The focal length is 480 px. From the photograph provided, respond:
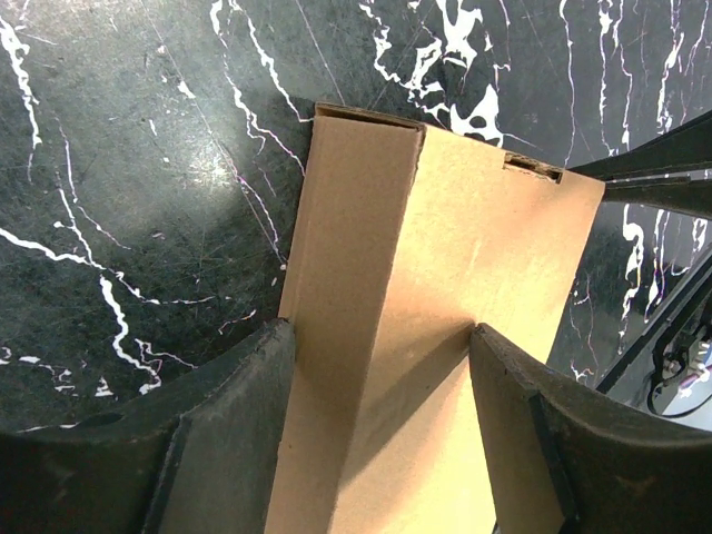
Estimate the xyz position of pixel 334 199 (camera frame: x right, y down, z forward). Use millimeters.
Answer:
(-6, -18, 132)

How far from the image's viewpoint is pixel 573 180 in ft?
0.489

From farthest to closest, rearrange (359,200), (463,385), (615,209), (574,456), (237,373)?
1. (615,209)
2. (463,385)
3. (359,200)
4. (237,373)
5. (574,456)

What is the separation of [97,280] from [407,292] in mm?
79

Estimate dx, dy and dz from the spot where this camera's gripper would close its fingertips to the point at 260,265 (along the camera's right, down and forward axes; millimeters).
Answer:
(-37, -20, 4)

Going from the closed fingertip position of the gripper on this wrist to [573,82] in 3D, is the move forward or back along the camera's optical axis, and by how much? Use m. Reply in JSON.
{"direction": "forward", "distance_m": 0.068}

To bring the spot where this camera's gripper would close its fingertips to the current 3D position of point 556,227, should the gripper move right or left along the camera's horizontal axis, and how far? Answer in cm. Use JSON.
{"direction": "right", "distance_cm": 5.8}

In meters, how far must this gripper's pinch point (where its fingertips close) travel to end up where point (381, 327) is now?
0.031

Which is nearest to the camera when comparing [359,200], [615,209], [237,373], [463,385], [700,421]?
[237,373]

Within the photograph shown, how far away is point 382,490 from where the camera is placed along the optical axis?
5.58 inches

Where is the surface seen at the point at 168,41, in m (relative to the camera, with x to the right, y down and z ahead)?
(-0.045, -0.055, 0.119)

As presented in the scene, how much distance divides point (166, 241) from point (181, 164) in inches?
0.84

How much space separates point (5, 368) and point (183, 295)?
4.4 centimetres

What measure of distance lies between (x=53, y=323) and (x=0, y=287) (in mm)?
14

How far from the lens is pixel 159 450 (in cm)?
6.3

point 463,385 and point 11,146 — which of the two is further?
point 463,385

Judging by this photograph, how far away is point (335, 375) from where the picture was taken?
130 millimetres

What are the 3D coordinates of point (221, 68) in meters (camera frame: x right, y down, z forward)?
(-0.035, -0.052, 0.128)

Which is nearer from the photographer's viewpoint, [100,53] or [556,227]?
[100,53]

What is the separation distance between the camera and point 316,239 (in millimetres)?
139

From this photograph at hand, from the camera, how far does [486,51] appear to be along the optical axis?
0.590ft

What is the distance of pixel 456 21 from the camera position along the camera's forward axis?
168mm

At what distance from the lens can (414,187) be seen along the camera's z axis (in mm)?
108

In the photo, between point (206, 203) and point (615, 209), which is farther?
point (615, 209)

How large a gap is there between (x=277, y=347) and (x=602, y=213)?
0.226 metres

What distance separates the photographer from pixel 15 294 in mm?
117

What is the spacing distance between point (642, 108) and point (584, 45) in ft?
0.252
